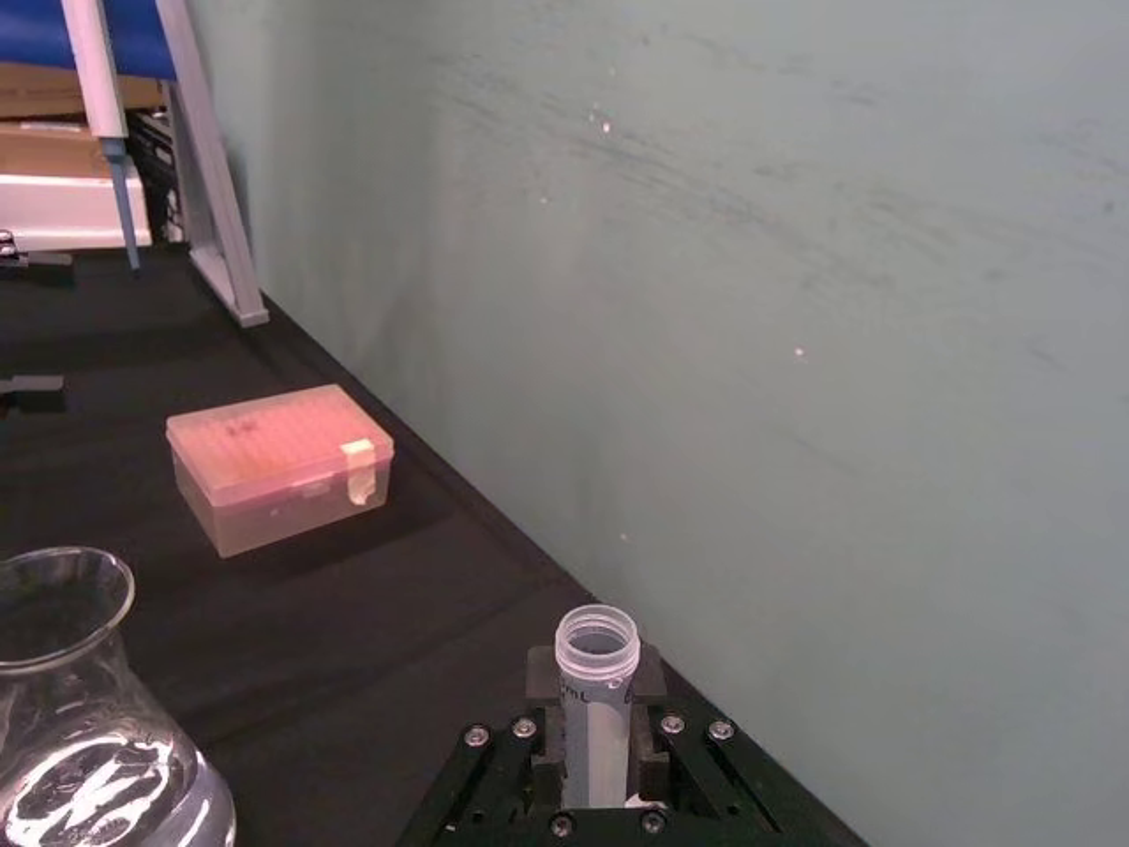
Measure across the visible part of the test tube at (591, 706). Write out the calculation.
Actual size ≈ 1.4 cm
Edge pixels: (563, 706), (630, 706)
Size in the image = 630 - 563 = 67 px
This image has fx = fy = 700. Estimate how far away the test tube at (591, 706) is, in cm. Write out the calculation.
Distance from the camera = focal length * actual size / size in the image = 700 * 1.4 / 67 = 14.6 cm
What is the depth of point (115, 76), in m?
0.513
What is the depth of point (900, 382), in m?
0.623
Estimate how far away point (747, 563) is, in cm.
80.5
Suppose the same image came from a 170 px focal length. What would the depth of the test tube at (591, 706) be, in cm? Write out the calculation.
Distance from the camera = focal length * actual size / size in the image = 170 * 1.4 / 67 = 3.6 cm
